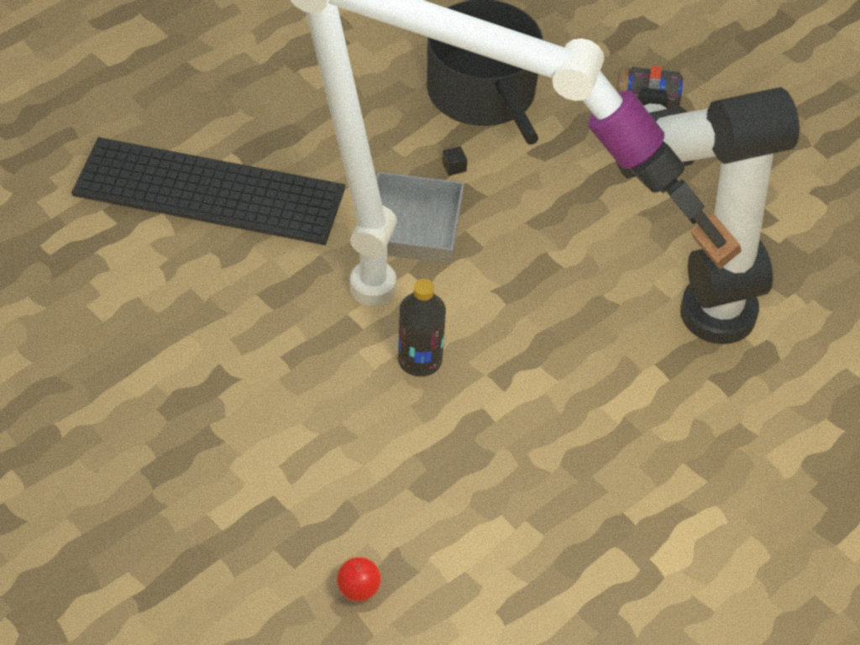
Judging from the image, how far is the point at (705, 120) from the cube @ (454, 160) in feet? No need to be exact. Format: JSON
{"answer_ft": 2}
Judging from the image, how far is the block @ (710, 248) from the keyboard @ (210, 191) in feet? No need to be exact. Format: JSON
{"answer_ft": 3}
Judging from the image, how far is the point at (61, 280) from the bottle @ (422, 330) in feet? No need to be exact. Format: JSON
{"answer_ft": 2}
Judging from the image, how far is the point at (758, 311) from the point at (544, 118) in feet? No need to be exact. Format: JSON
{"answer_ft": 2}
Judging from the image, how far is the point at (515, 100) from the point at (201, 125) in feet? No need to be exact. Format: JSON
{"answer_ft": 2}
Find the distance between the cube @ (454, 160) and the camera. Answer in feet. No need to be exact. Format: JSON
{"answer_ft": 9}
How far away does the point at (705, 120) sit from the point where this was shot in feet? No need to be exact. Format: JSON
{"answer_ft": 8}
